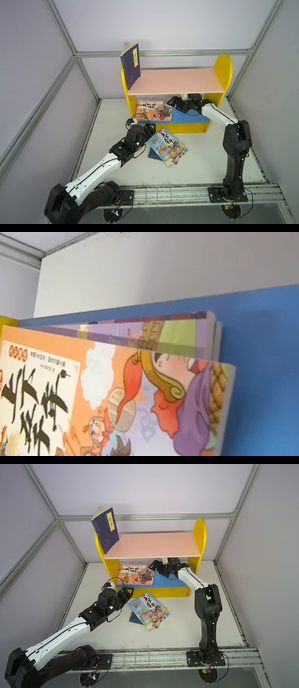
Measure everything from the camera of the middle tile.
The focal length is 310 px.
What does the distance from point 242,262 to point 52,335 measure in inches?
7.52

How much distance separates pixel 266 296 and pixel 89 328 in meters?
0.103

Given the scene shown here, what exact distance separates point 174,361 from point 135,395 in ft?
0.082

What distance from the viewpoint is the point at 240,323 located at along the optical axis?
12.6 centimetres

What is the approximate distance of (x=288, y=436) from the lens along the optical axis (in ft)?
0.342

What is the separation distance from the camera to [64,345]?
194 millimetres

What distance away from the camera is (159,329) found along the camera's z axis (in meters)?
0.141

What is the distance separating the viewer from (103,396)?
15.3cm

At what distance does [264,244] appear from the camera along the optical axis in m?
0.292

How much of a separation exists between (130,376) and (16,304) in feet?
2.087

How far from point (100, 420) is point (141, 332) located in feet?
0.147

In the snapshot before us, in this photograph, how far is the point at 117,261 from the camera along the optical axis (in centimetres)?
45.7

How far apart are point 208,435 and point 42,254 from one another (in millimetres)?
658

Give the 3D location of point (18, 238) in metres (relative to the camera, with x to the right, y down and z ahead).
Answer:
(-0.255, -0.190, 0.631)

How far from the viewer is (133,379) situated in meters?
0.139

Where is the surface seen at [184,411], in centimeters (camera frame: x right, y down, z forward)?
(1.3, 2.4, 11.4)

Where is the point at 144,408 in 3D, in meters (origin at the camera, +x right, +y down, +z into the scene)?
(-0.002, 0.026, 0.130)

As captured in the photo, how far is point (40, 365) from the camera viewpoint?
0.705 ft
